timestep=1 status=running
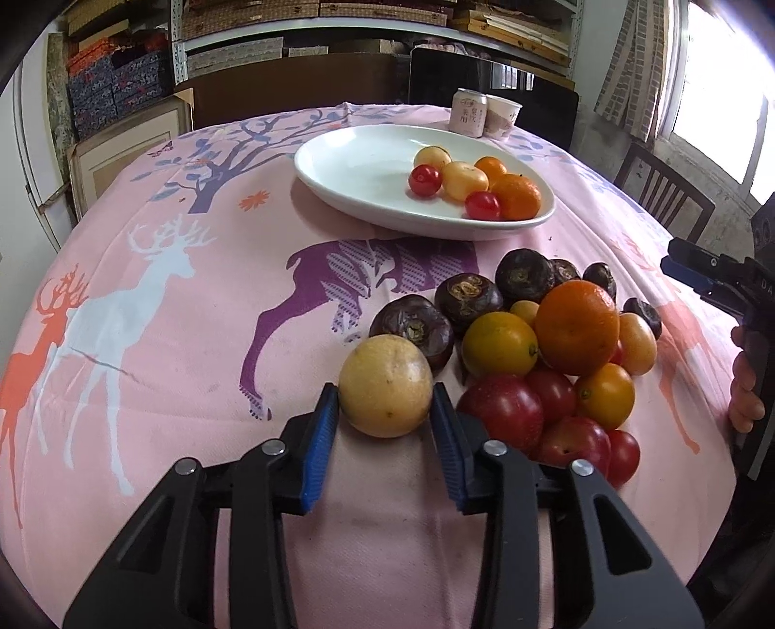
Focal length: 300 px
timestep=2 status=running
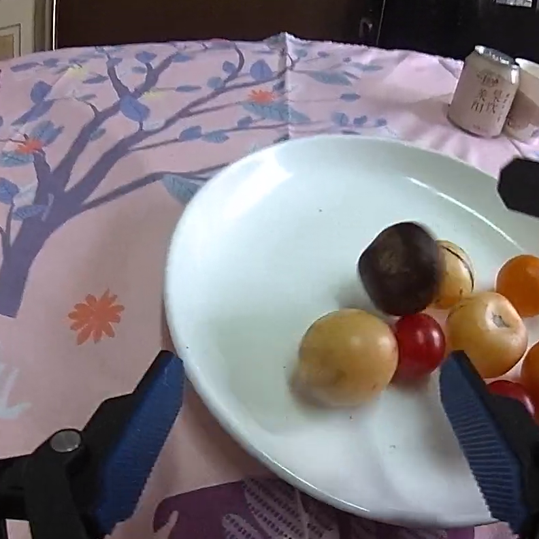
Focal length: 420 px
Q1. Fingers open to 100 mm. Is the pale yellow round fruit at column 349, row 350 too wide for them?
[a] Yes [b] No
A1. [b] No

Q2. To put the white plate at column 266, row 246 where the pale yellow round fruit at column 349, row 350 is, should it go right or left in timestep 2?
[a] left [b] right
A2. [b] right

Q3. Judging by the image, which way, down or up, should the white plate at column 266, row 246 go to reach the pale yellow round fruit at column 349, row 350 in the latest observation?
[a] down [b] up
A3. [a] down

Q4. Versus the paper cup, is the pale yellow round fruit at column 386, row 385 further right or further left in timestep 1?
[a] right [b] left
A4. [b] left

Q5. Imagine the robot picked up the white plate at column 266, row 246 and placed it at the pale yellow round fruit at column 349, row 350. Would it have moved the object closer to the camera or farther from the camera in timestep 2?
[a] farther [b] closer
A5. [b] closer

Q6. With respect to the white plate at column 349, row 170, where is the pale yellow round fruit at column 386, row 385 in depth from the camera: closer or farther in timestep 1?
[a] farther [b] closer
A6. [b] closer

